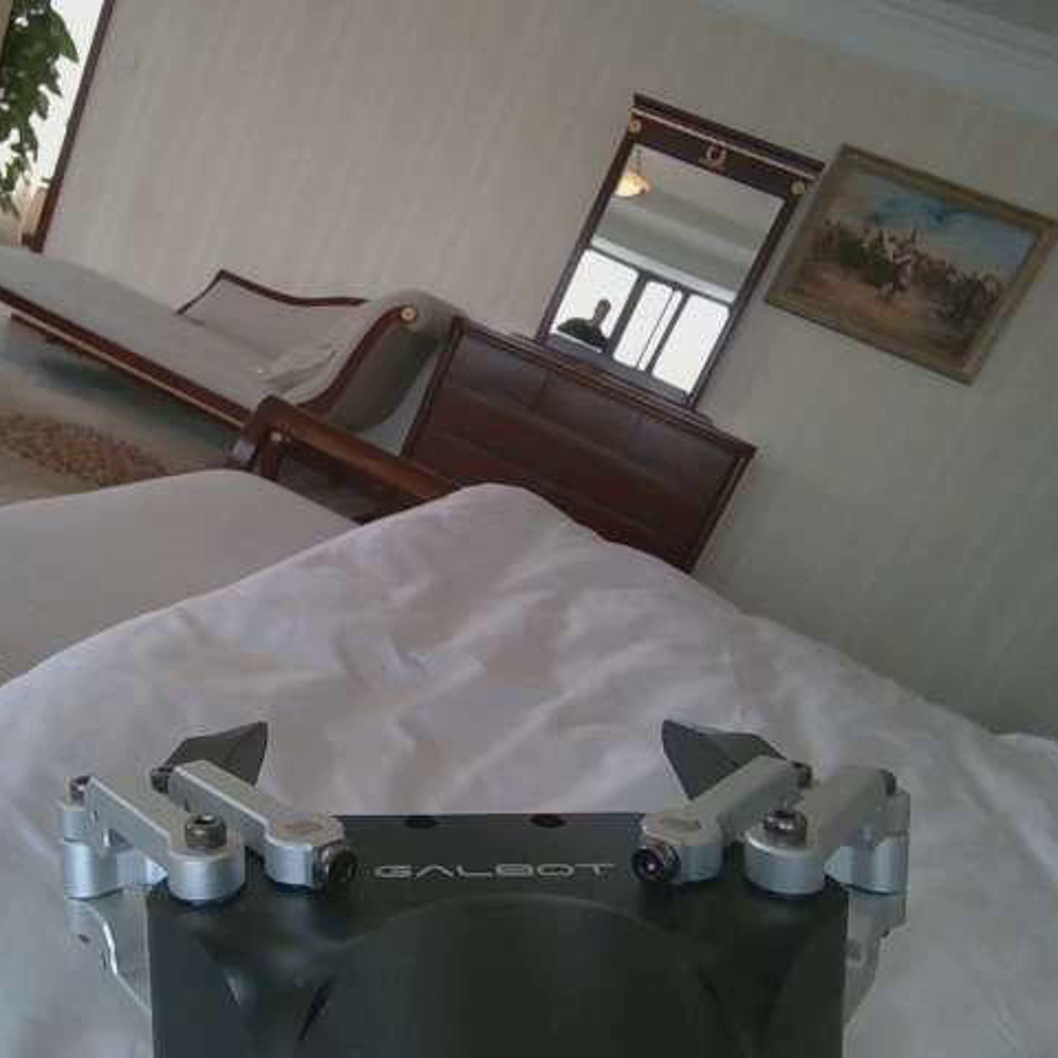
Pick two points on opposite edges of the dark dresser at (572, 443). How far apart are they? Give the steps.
Real size ≈ 110.4 cm
Edge pixels: (430, 386), (725, 504)
Apparent size = sqrt((725 - 430)^2 + (504 - 386)^2) = 318 px
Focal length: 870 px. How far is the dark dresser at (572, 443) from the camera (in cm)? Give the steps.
Distance from the camera = focal length * real size / apparent size = 870 * 110.4 / 318 = 302.0 cm
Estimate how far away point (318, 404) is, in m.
3.009
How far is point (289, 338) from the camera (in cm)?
356.4
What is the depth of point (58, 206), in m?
3.890
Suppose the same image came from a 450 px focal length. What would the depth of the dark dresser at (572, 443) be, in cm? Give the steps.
Distance from the camera = focal length * real size / apparent size = 450 * 110.4 / 318 = 156.2 cm
